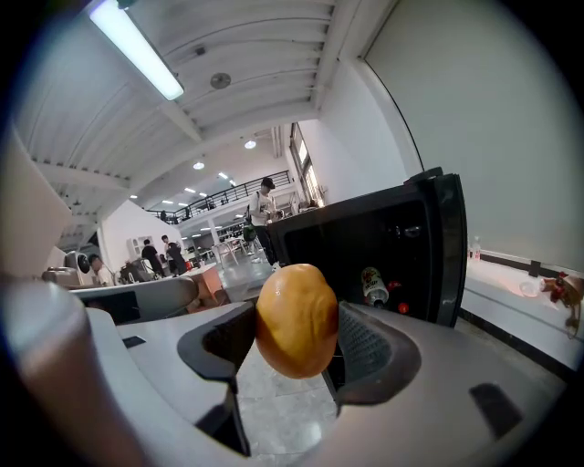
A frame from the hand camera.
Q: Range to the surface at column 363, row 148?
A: 140 centimetres
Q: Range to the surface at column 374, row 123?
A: 107 centimetres
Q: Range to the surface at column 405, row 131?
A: 92 centimetres
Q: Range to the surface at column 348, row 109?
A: 134 centimetres
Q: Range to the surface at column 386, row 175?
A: 121 centimetres
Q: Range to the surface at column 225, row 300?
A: 222 centimetres
